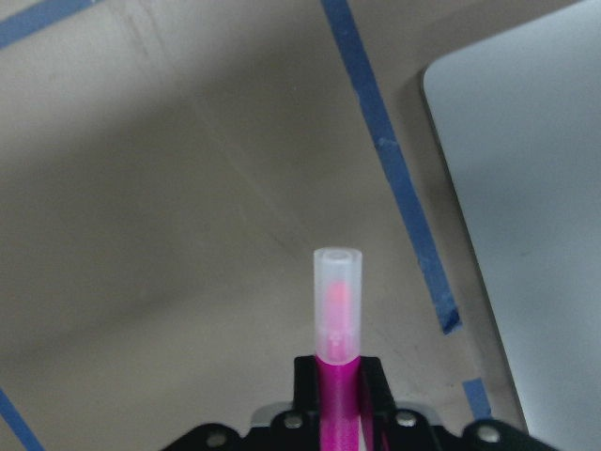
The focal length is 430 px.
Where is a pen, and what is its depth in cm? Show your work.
Position in the image: (336, 265)
Edge pixels: (315, 349), (359, 349)
Span in pixels = 359 - 315 = 44 px
Actual span ≈ 1.5 cm
Depth = focal length * actual span / span in pixels = 430 * 1.5 / 44 = 14.7 cm
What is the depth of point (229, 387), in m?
0.227
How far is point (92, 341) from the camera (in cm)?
22.1
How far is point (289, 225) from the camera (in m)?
0.201
